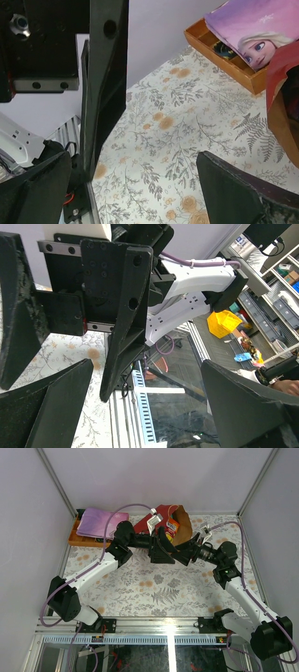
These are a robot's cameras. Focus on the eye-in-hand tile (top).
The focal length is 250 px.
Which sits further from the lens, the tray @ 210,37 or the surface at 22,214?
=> the tray @ 210,37
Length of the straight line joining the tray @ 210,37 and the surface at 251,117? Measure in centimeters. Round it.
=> 29 cm
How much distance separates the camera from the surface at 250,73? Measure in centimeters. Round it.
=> 56 cm
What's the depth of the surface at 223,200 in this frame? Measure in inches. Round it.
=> 4 in
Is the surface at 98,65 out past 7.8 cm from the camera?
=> yes
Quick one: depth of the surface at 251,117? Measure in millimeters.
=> 516 mm
